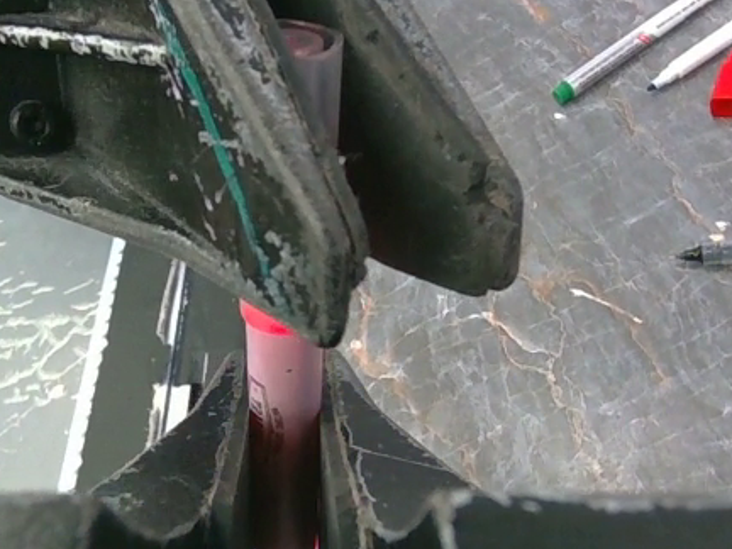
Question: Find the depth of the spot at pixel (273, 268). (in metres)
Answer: About 0.074 m.

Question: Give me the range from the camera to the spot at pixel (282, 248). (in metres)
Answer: It's about 0.072 m away.

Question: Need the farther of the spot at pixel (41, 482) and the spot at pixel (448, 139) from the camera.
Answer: the spot at pixel (41, 482)

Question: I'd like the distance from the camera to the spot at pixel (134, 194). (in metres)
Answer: 0.099 m from the camera.

